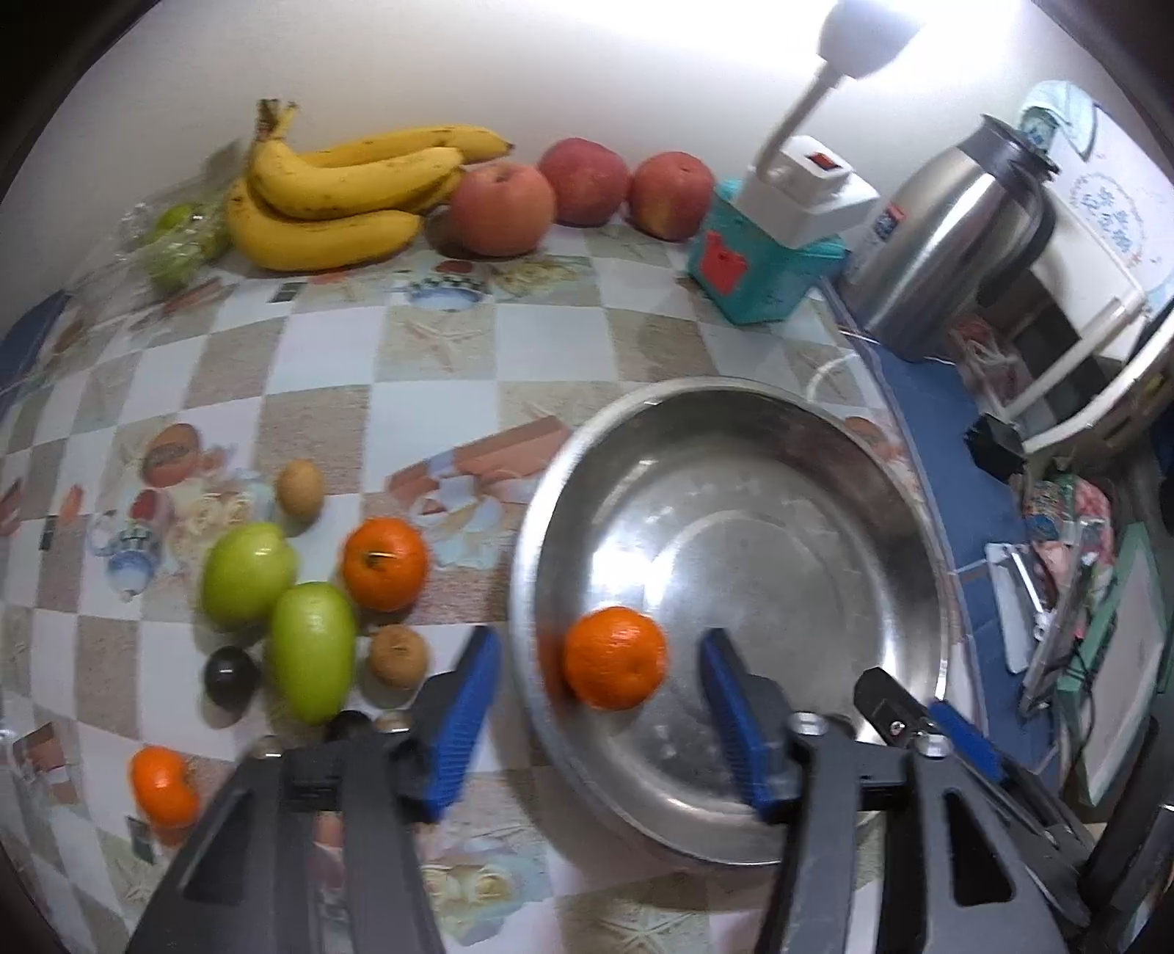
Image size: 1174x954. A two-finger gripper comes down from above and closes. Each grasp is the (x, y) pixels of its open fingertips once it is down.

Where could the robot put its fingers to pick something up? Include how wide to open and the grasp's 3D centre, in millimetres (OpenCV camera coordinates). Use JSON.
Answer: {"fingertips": [[271, 533], [343, 464]], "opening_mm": 47, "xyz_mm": [-130, -9, 174]}

